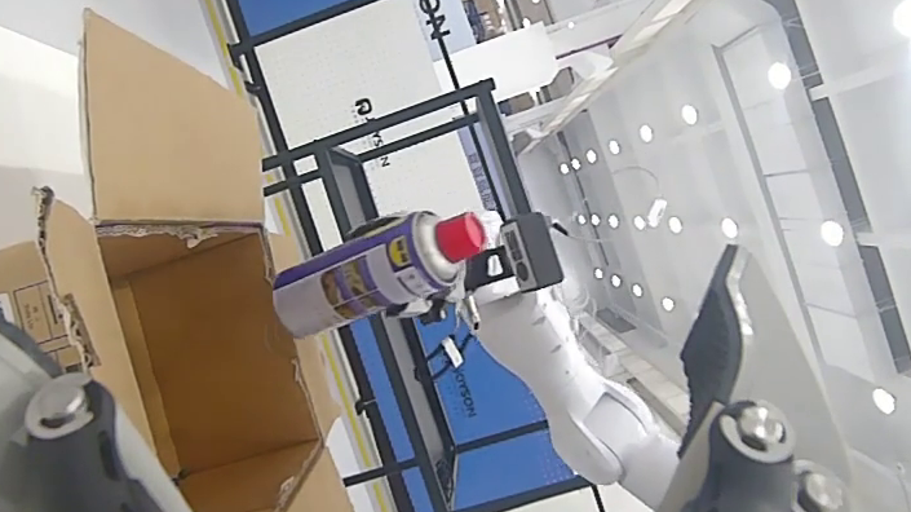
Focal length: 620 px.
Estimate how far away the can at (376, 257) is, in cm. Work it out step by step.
Real span ≈ 6.9 cm
Edges: (367, 228), (393, 311)
Apparent span = √((393 − 367)² + (311 − 228)²) = 87 px
Distance = focal length × real span / apparent span = 620 × 6.9 / 87 = 49.2 cm
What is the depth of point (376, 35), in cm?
336.2
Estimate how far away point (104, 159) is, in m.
0.342
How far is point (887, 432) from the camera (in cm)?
487.8
